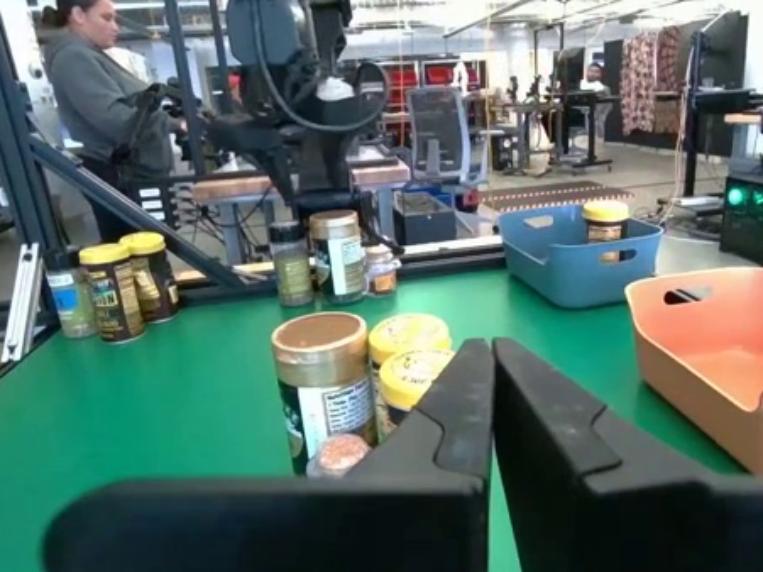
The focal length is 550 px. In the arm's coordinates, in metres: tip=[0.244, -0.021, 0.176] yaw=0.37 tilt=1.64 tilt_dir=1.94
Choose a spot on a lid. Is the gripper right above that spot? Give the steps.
Lid: at (410, 371)
Spot straight below the gripper: below the image
Offset right in the image: about -0.026 m
Offset up in the image: about 0.170 m
Image right, in the arm's axes = (cos(yaw), sin(yaw)) = (cos(0.37), sin(0.37)) = (0.932, 0.362)
Image up, in the arm's axes = (-sin(yaw), cos(yaw)) = (-0.362, 0.932)
Move = offset right * image right + offset up * image up = -0.026 * (0.932, 0.362) + 0.170 * (-0.362, 0.932) = (-0.086, 0.149) m
Goal = tip + move = (0.244, -0.021) + (-0.086, 0.149) = (0.158, 0.128) m
Distance to move = sqrt((-0.086)^2 + 0.149^2) = 0.172 m
Lined up (within 0.02 m)? 0.172 >= 0.02, so no
